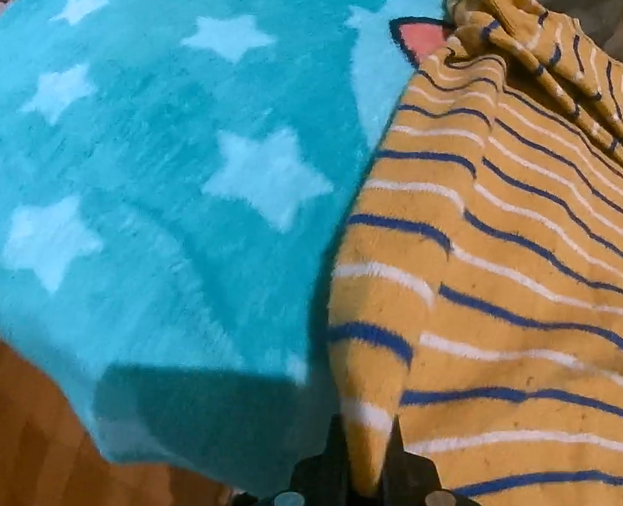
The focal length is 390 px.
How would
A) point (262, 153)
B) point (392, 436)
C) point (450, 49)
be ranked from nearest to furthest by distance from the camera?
point (392, 436)
point (262, 153)
point (450, 49)

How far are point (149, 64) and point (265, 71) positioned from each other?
0.072 m

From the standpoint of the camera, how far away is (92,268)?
0.477ft

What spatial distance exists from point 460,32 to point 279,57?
0.423 ft

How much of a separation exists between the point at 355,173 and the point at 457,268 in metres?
0.066

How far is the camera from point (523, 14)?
9.20 inches

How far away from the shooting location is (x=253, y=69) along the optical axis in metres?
0.204

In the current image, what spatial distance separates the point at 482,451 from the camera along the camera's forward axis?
0.113 meters

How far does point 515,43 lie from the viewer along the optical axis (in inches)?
8.32

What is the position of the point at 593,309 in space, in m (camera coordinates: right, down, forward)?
(0.144, 0.023, 0.158)

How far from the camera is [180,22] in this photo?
21.9cm

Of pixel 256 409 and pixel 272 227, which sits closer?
pixel 256 409

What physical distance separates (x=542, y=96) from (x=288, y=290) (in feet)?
0.747

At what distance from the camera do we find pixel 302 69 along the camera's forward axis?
0.686ft

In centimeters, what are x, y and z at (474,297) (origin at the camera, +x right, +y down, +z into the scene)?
(6.8, 1.7, 14.9)

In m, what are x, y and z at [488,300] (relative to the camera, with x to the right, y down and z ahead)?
(0.075, 0.018, 0.151)

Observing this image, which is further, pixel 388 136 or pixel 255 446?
pixel 388 136

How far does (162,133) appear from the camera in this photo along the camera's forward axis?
178mm

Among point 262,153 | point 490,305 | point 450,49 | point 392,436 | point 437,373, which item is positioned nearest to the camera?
point 392,436

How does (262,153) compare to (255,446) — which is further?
(262,153)

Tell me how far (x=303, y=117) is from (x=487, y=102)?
98 mm

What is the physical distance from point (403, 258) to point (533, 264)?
0.084m

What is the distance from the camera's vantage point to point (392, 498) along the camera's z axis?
0.069 m
